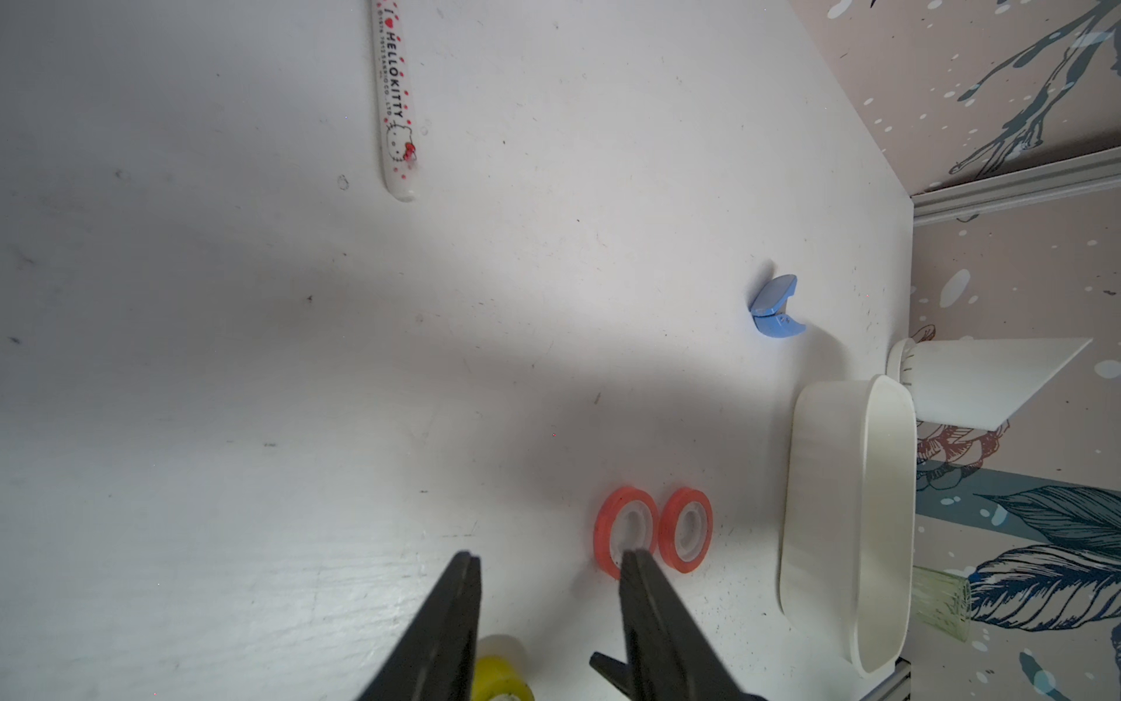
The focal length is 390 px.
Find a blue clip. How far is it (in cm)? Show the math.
Position in the image: (776, 325)
Opposite edges: (770, 280), (781, 337)
Size in the image = sqrt((781 - 770)^2 + (337 - 280)^2) = 58 px
Actual size ≈ 5.0 cm
Depth = focal length * actual size / size in the image = 390 * 5.0 / 58 = 33.6 cm
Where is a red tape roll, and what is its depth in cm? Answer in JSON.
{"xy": [679, 505], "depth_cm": 27.8}
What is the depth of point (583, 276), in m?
0.24
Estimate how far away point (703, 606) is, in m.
0.30
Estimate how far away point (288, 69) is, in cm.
15.1
